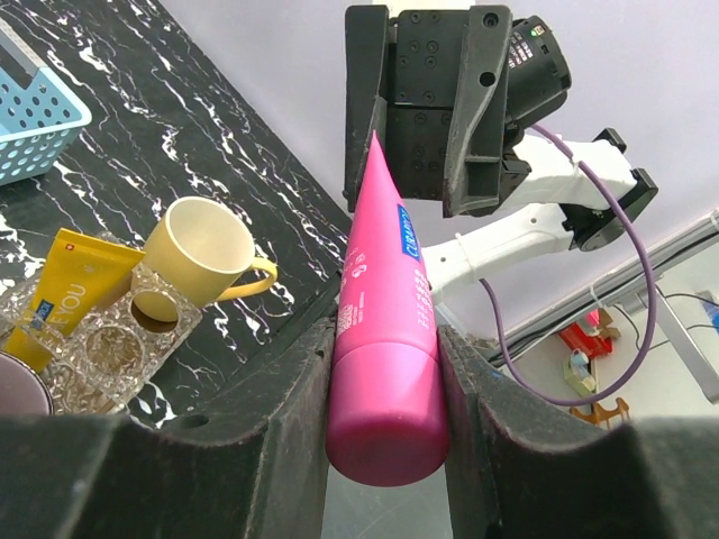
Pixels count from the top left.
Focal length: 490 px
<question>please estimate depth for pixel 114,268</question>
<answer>30.2 cm</answer>
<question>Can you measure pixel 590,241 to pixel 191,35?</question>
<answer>74.1 cm</answer>
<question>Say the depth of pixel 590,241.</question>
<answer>56.0 cm</answer>
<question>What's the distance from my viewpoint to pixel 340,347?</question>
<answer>12.3 cm</answer>
